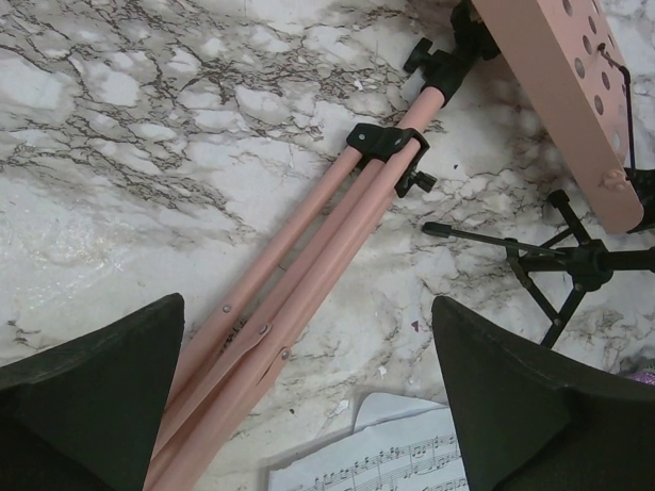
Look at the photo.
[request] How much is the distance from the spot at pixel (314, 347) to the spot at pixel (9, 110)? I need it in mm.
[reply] Around 231 mm.
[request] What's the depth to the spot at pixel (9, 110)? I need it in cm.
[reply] The depth is 22.6 cm.
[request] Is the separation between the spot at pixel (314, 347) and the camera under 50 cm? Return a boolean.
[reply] true
